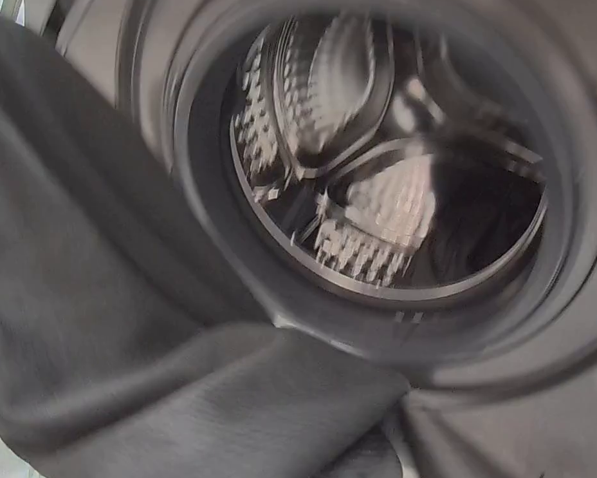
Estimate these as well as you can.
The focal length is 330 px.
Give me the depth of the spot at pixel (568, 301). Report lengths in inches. approximately 7 in
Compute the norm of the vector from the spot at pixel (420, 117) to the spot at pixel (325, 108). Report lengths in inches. approximately 6 in
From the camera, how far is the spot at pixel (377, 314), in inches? approximately 14 in
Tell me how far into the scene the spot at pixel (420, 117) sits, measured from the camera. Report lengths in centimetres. approximately 43 cm
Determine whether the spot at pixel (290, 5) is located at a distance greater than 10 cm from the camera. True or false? true
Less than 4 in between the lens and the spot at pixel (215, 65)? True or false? false
